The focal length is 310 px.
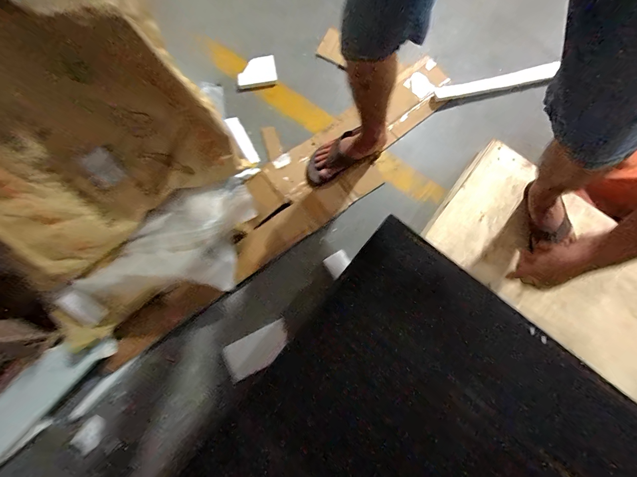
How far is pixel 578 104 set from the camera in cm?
40.8

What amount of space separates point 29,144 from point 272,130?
0.605 m

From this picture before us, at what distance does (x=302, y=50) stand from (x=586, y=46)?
0.864 m

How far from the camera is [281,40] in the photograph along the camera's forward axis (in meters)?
1.063

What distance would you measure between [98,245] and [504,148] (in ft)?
3.615

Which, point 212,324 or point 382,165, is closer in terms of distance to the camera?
point 212,324

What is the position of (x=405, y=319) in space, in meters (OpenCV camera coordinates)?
(0.226, 0.211, 0.799)

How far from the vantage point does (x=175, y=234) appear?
811mm

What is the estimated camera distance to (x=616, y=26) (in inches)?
14.17

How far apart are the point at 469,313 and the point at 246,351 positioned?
594 millimetres

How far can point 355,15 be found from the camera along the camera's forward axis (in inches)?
20.28

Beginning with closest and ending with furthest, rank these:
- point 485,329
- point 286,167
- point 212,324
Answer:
1. point 485,329
2. point 212,324
3. point 286,167

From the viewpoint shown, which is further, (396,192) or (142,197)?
(396,192)

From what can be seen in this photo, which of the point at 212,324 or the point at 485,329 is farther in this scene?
the point at 212,324

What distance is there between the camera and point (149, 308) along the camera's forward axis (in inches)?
31.53

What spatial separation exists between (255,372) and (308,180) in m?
0.564

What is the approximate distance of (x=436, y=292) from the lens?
2.634 ft

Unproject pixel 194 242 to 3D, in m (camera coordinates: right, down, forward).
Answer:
(-0.322, 0.010, 0.799)

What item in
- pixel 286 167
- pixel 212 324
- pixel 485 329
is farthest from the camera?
pixel 286 167

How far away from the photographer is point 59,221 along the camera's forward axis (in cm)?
70.1

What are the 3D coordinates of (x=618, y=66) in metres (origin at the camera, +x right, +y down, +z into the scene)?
(0.359, -0.207, 0.367)

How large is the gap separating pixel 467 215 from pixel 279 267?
53.5 cm

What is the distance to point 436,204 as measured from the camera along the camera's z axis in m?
0.919
